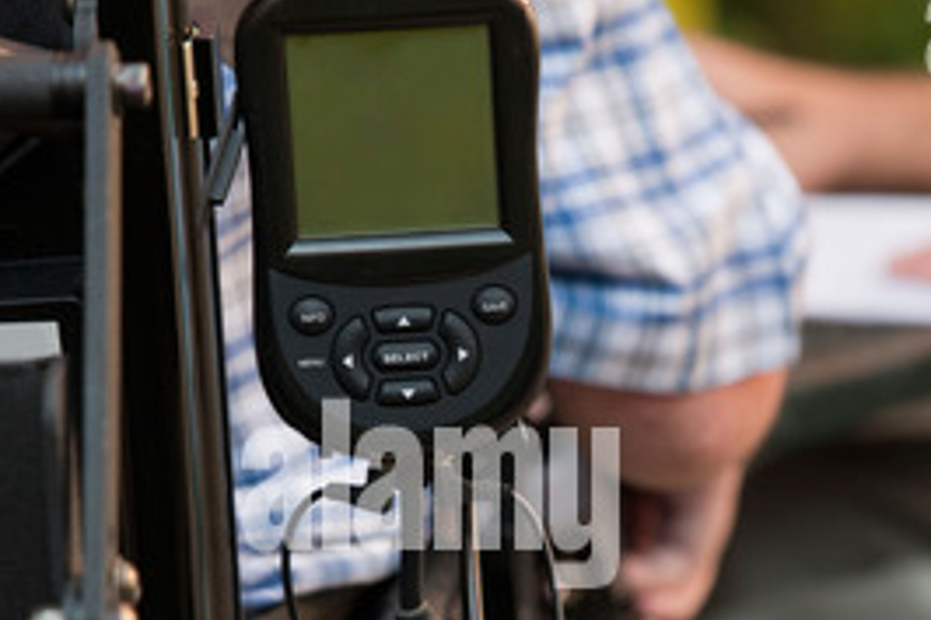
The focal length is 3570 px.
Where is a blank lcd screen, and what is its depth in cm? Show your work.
Location: (393, 131)
Endpoints: (309, 33), (474, 225)
Size in the image = sqrt((474 - 309)^2 + (225 - 33)^2) = 253 px
Real size ≈ 7.4 cm
Distance = focal length * real size / size in the image = 3570 * 7.4 / 253 = 104.4 cm
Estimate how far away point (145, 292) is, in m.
1.055
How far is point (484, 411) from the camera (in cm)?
105.6
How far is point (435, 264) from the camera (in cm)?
104.8
